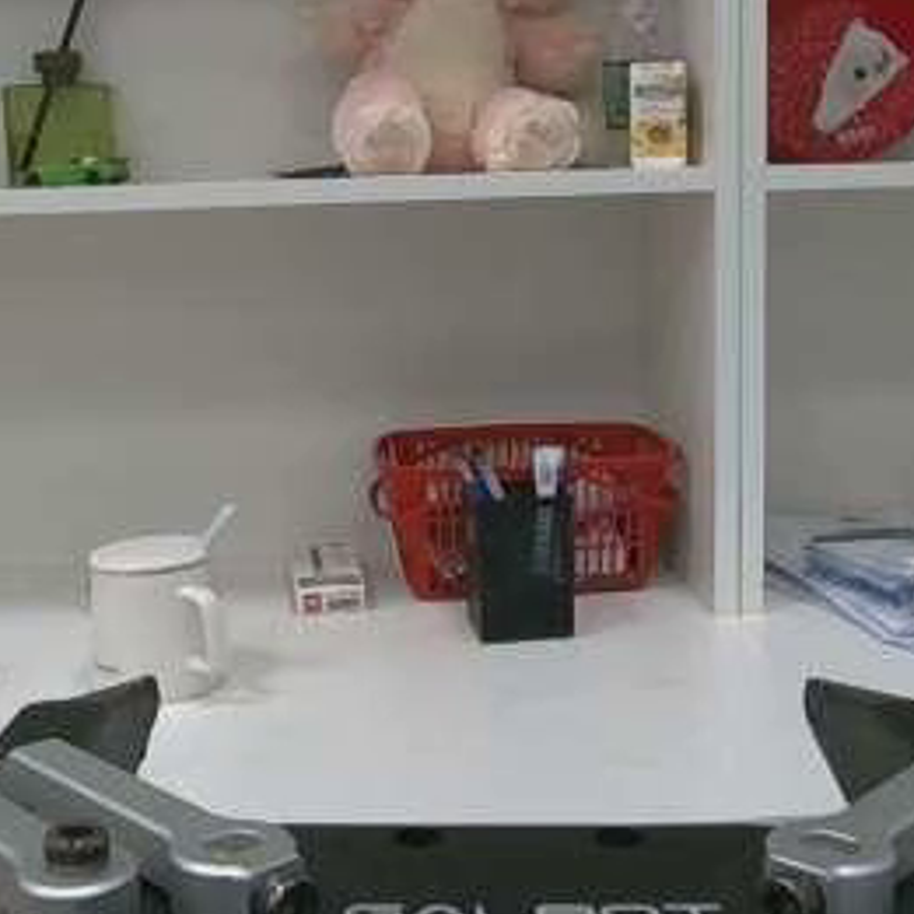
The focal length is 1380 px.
(1) Would the black holder make it through a 4 centimetres-wide passage? Return a boolean.
Solution: false
(2) how long is the thing, the black holder
Measure in cm.
Solution: Lengthwise, the black holder comes in at around 11.0 centimetres.
(3) Tell me how far into the scene the black holder sits, measured from the camera. Measure in cm.
Solution: The black holder is at a depth of 100.5 centimetres.
